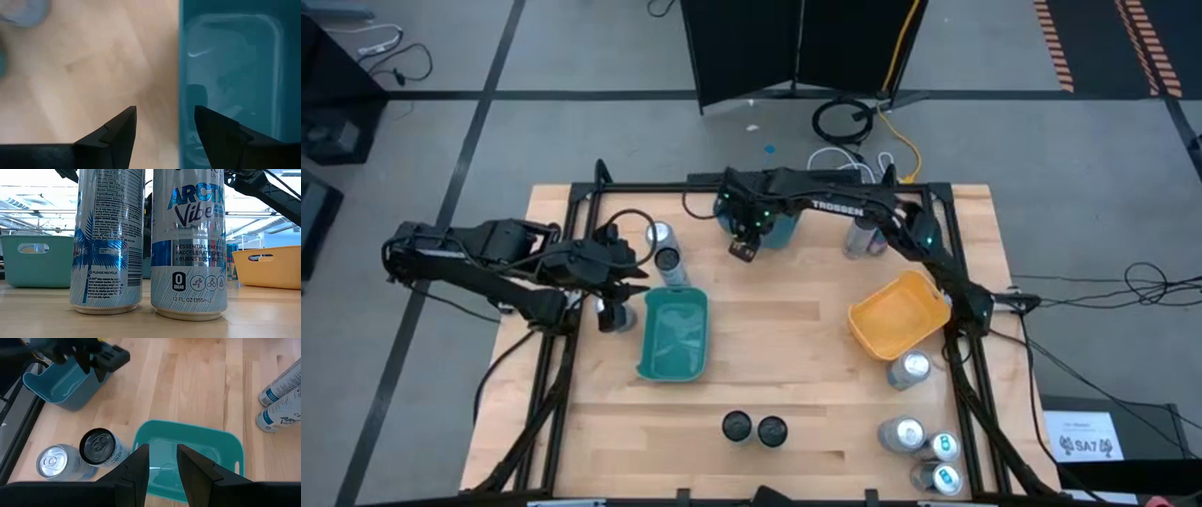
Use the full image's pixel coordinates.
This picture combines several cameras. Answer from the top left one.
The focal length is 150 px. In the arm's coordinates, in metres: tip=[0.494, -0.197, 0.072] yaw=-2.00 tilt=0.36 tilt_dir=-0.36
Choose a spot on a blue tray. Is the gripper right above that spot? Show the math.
Blue tray: at (231, 70)
Going straight down, the gripper lands at: (161, 101)
Error right in the image ≈ 0.079 m
Error up in the image ≈ 0.036 m
Image right, in the arm's axes = (cos(yaw), sin(yaw)) = (cos(-2.00), sin(-2.00)) = (-0.416, -0.909)
Image up, in the arm's axes = (-sin(yaw), cos(yaw)) = (0.909, -0.416)
Move = error right · image right + error up · image up = 0.079 · (-0.416, -0.909) + 0.036 · (0.909, -0.416) = (0.000, -0.087) m
Goal = tip + move = (0.494, -0.197) + (0.000, -0.087) = (0.494, -0.284) m
Length of the move = √(0.000² + (-0.087)²) = 0.087 m
Lined up (within 0.02 m)? 0.087 ≥ 0.02, so no
